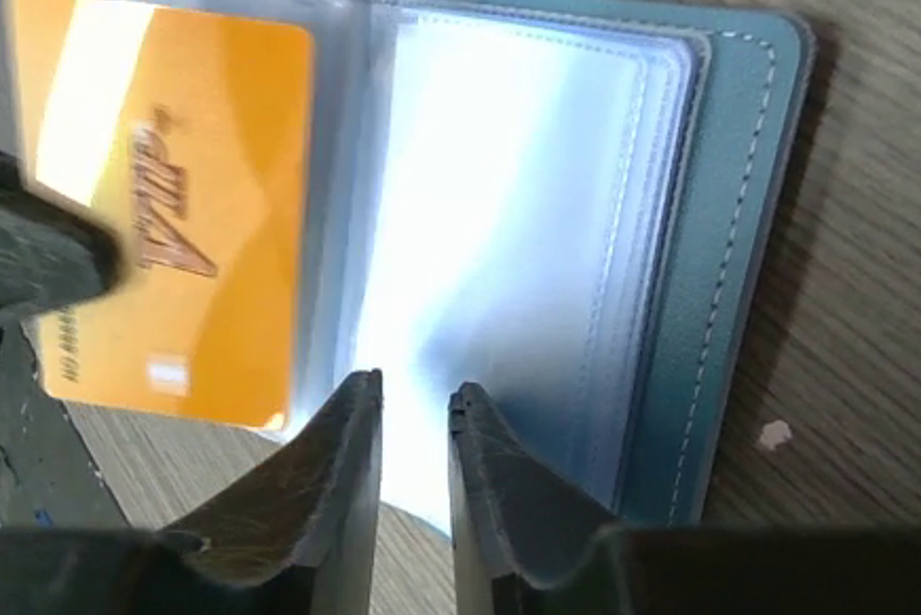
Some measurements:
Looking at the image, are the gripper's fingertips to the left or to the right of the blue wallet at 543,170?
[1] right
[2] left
2
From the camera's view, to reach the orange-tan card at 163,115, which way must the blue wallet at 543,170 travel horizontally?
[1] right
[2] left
2
